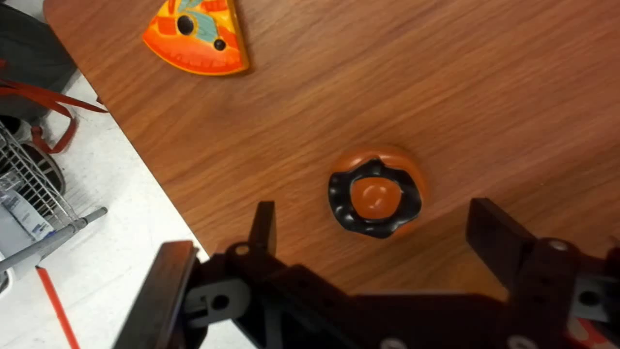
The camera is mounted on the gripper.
- depth of the surface at (531, 325)
No need to be exact.
- Estimated at 7 cm.
- Need depth of the surface at (9, 328) from the camera. No need to be exact.
- The depth is 142 cm.
- Give me the depth of the surface at (457, 264). No need to be exact.
- The surface at (457, 264) sits about 25 cm away.
- How long would a straight line from the surface at (302, 123) to the surface at (457, 264) be? No need to be exact.
- They're about 15 cm apart.
- Is the separation between the surface at (588, 134) and the camera under 30 cm? Answer yes or no.
- yes
- From this vantage point, how far off is the surface at (302, 123)? No need to be exact.
- Close to 24 cm.
- From the camera, how far is the surface at (477, 188)? No need to be exact.
- Its depth is about 23 cm.
